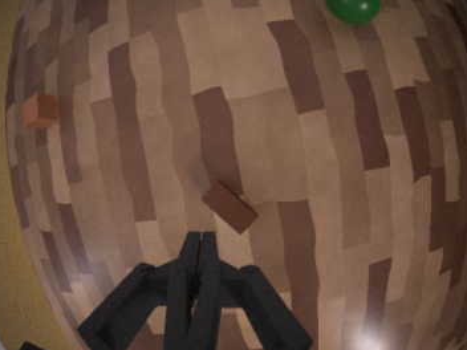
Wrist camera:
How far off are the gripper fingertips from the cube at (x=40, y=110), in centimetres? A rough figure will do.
~24 centimetres
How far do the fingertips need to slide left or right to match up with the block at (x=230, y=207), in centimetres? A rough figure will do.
right: 2 centimetres
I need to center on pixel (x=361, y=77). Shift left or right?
right
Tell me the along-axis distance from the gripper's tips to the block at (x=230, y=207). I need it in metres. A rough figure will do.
~0.07 metres
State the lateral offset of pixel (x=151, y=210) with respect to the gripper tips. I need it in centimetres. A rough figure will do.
left: 6 centimetres
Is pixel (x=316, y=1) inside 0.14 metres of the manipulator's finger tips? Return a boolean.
false
